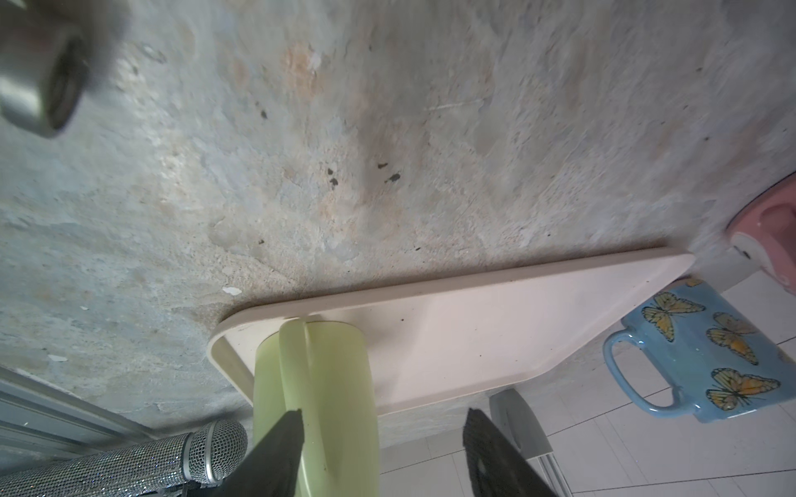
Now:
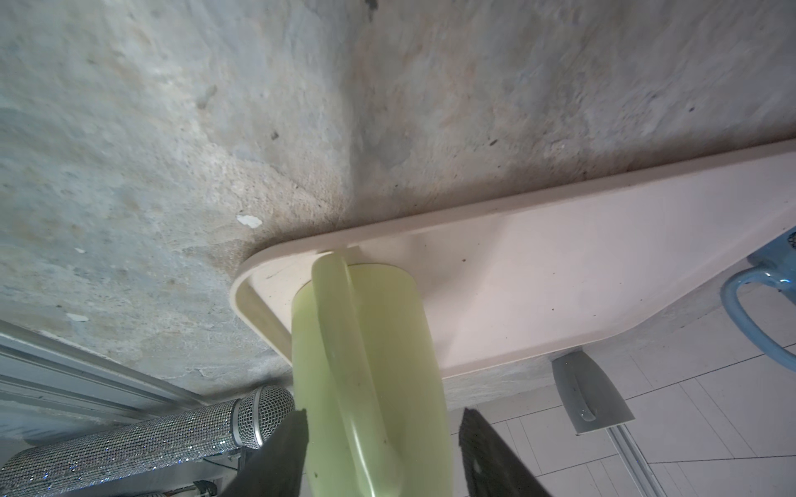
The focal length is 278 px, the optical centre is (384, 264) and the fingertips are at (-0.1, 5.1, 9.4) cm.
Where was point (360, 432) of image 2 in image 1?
[306, 458]
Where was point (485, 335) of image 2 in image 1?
[425, 375]
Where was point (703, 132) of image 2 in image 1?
[561, 246]
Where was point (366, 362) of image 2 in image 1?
[316, 399]
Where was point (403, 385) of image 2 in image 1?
[342, 423]
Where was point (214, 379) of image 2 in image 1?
[170, 413]
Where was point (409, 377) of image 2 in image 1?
[348, 417]
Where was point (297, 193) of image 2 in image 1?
[272, 274]
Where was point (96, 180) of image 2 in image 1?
[118, 264]
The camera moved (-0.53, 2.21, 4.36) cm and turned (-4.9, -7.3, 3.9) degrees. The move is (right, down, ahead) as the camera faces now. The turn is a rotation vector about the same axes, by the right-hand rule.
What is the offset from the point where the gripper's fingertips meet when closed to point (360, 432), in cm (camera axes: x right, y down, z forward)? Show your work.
Same point in image 1: (306, 458)
Lens distortion: small
With the camera's turn undone = (306, 458) rotated by (4.9, 7.3, -3.9) degrees = (358, 424)
Parallax in y = 424 - 432 = -8 px, too small to triangulate
Estimated depth: about 9.6 cm
Right of the camera: about -0.8 cm
Down from the camera: about 5.4 cm
From the fingertips = (right, down, depth) - fingertips = (-0.8, 5.4, 9.6) - (-0.1, 5.1, 9.4) = (-0.7, 0.3, 0.2) cm
Between the fingers? yes
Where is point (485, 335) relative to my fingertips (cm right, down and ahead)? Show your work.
Same point in image 1: (425, 375)
Lens distortion: small
With the camera's turn undone = (425, 375) rotated by (4.9, 7.3, -3.9) degrees = (467, 347)
Parallax in x = 467 - 485 = -18 px
Pixels from centre = 467 - 384 = 83 px
Depth = (focal length * move right - pixels from centre * move ahead) / parallax = (278 * (-0.53) - 83 * 4.36) / (-18) = (-147.34 - 361.88) / (-18) = -509.22 / (-18) = 28.3 cm
Right of the camera: about 10.3 cm
Down from the camera: about 6.8 cm
From the fingertips = (right, down, depth) - fingertips = (10.3, 6.8, 28.3) - (-0.1, 5.1, 9.4) = (10.4, 1.7, 18.9) cm
Between the fingers? no
